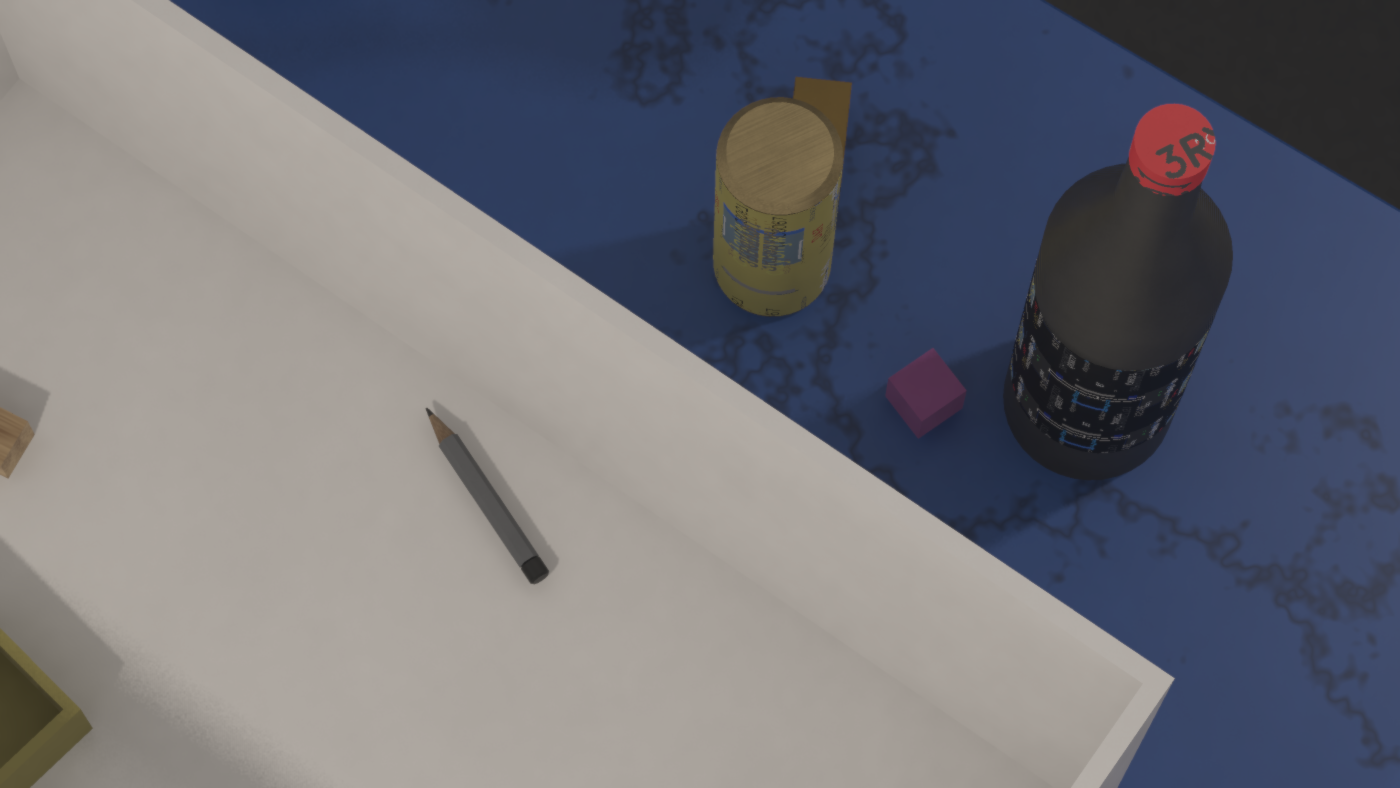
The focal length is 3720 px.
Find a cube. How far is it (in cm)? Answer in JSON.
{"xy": [925, 393], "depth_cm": 163.2}
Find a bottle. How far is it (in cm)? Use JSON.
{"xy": [1120, 304], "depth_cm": 145.5}
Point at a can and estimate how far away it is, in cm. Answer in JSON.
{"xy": [776, 205], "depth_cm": 154.3}
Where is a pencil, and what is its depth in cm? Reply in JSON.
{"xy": [489, 501], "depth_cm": 162.7}
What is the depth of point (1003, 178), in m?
1.69
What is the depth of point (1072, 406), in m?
1.56
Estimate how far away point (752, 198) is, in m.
1.54
